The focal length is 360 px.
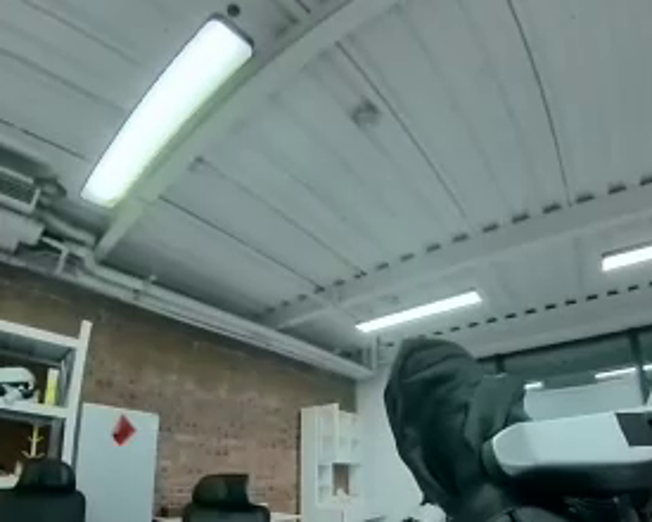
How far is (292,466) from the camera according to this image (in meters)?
3.60

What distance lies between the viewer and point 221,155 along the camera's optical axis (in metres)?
2.20

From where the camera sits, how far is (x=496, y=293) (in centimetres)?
364.5

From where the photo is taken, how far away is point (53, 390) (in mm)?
1723

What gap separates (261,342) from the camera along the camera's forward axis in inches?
146.68

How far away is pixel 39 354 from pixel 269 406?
2363 millimetres

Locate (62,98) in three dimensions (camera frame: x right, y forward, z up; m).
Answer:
(-1.373, 1.725, 0.956)

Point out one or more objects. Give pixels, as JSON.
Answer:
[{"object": "umbrella", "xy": [444, 428]}]

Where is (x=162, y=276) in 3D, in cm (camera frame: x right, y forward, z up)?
(-157.0, 334.9, -9.3)

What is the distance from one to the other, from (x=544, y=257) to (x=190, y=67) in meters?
3.06

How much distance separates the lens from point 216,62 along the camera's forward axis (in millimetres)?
1327

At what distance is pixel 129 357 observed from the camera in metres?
2.72

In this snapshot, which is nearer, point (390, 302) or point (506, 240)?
point (506, 240)

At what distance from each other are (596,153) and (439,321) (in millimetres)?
2726

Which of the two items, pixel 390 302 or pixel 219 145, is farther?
pixel 390 302

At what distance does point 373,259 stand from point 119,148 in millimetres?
2143

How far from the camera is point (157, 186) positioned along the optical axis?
2067mm

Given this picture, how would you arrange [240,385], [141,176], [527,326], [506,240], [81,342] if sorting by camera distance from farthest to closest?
[527,326] → [240,385] → [506,240] → [141,176] → [81,342]
